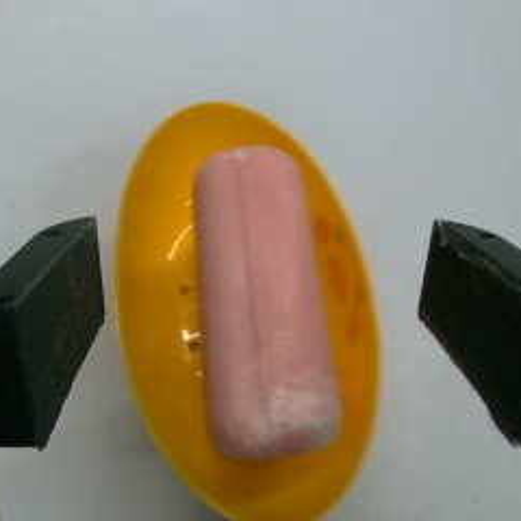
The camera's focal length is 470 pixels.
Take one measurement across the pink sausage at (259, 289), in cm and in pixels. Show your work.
Physical size: about 8.7 cm
Edges: (242, 148), (280, 454)
Size in pixels = sqrt((280 - 242)^2 + (454 - 148)^2) = 308 px
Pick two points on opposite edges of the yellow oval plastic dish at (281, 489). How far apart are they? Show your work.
Physical size: about 7.1 cm
Edges: (121, 328), (369, 297)
Size in pixels = sqrt((369 - 121)^2 + (328 - 297)^2) = 250 px
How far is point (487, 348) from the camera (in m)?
0.086
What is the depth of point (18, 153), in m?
0.207
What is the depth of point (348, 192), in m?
0.214
